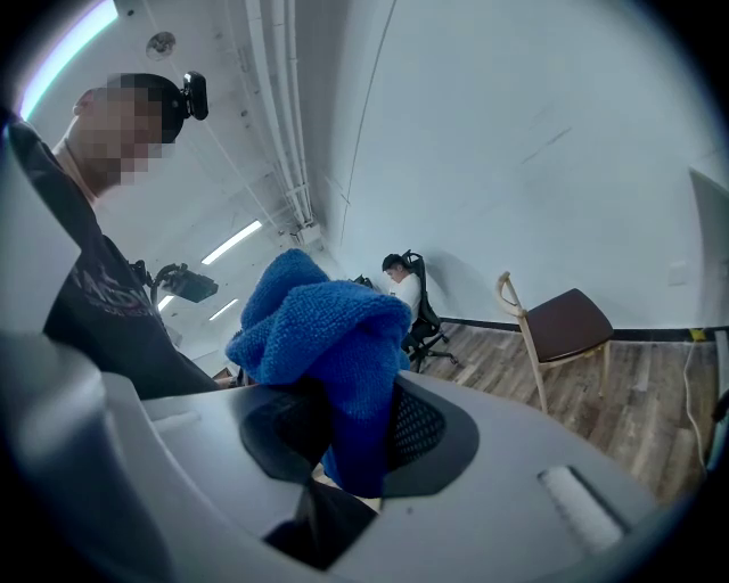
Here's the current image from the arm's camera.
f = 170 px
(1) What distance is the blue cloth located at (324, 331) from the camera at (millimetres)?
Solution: 67 mm
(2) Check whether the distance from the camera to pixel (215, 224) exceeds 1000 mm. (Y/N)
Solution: Y
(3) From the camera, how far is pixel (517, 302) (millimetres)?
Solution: 729 mm
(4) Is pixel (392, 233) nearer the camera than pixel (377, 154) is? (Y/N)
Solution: N
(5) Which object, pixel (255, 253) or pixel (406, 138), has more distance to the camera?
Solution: pixel (255, 253)
